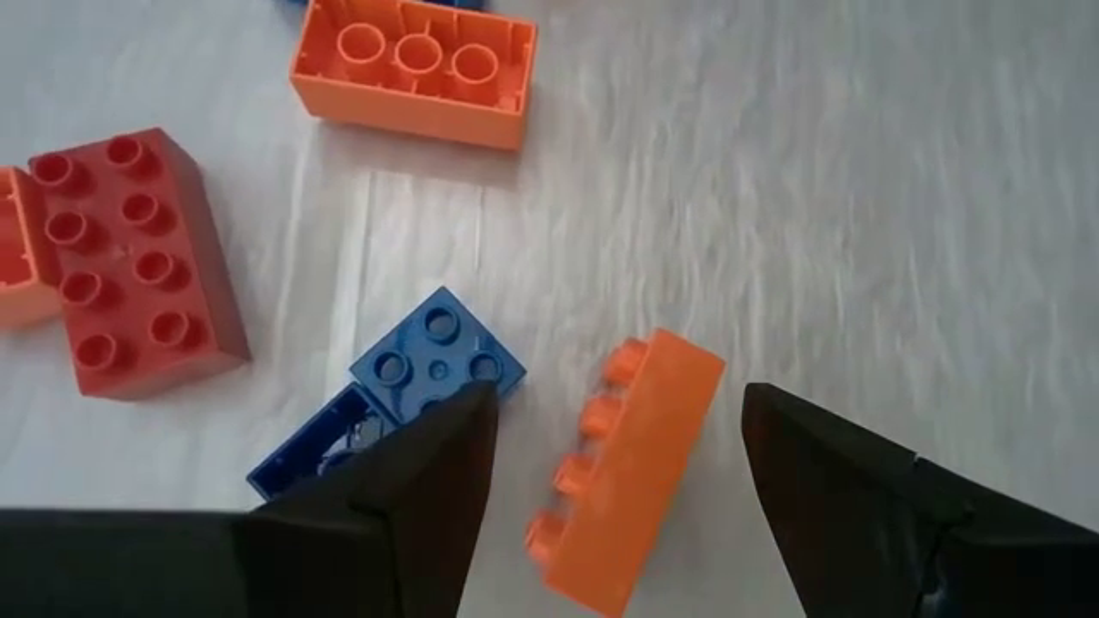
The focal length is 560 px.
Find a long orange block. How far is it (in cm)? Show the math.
Position in the image: (28, 258)
Edges: (30, 177), (30, 323)
Apparent span = 323 - 177 = 146 px
Real span ~ 3.6 cm
Depth = focal length * real span / apparent span = 560 * 3.6 / 146 = 13.8 cm
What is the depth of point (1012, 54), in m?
0.217
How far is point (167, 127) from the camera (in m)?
0.168
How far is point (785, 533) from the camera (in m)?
0.089
